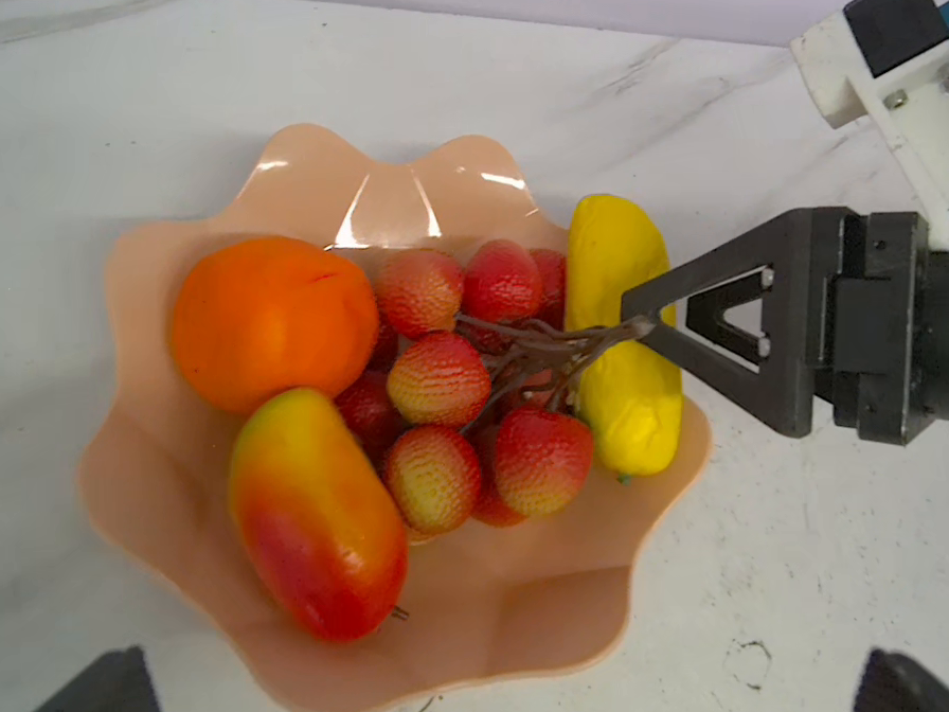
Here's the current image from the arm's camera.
Find a red-and-yellow mango and give the pixel. Answer: (316, 513)
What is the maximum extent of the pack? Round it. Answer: No pack in view, so I can't say.
Tell me how far into the scene the peach-pink fruit bowl at (504, 632) sits, measured from the camera. Round it. Answer: roughly 10 inches
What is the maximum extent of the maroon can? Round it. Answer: I'd need a view that shows the maroon can, and this one doesn't.
